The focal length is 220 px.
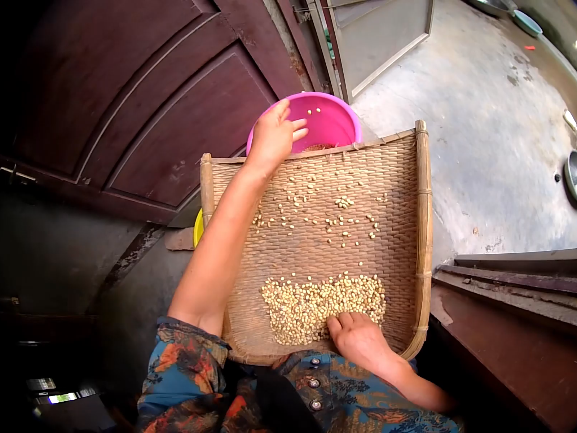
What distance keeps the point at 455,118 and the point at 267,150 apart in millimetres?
1100

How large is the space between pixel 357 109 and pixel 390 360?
1.011 m

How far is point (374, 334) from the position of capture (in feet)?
0.922

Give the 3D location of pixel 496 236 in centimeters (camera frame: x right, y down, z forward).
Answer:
(93.1, 9.2, 66.8)

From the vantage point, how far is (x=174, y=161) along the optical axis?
2.238ft

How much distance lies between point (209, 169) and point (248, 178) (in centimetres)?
19.5

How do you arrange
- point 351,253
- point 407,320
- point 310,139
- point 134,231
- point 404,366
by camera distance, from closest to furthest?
point 404,366 < point 407,320 < point 351,253 < point 310,139 < point 134,231

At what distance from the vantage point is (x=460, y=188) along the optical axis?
76.9 centimetres

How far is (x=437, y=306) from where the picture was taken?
17.45 inches

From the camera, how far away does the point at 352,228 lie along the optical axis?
0.398 m

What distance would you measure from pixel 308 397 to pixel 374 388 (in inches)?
3.10

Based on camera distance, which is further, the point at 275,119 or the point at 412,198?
the point at 412,198

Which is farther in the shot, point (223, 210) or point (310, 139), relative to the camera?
point (310, 139)

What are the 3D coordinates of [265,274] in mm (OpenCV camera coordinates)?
(-48, 115, 436)

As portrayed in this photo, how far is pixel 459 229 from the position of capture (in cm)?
71.7

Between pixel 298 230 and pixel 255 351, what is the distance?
0.264 m

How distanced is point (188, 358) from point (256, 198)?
0.719ft

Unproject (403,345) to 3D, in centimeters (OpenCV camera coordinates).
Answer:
(18.4, 21.6, 28.6)

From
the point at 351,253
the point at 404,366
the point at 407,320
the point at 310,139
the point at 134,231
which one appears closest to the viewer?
the point at 404,366

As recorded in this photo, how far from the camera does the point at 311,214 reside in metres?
0.421

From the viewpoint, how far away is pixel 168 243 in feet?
3.537

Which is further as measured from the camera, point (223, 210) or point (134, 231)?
point (134, 231)

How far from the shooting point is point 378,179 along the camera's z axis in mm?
387
